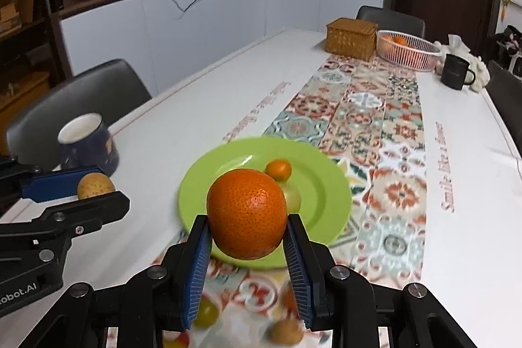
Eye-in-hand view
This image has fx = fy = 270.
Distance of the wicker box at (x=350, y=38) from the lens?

~76.9 cm

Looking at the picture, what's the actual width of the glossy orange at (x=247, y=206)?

~3.2 cm

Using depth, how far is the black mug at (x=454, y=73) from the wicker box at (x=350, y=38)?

~36.1 cm

